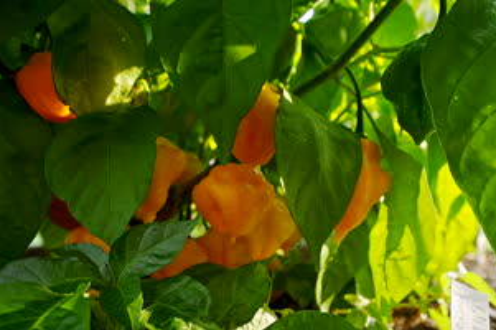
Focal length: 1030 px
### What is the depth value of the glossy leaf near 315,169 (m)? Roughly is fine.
About 0.48 m

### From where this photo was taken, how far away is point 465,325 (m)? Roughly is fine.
About 0.57 m

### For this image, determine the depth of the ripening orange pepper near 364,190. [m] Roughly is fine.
About 0.54 m

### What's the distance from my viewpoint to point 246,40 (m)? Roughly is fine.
About 0.45 m

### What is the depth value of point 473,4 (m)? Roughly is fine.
About 0.45 m

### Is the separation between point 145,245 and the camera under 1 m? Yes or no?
Yes

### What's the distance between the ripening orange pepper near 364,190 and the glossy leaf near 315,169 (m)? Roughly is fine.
About 0.06 m

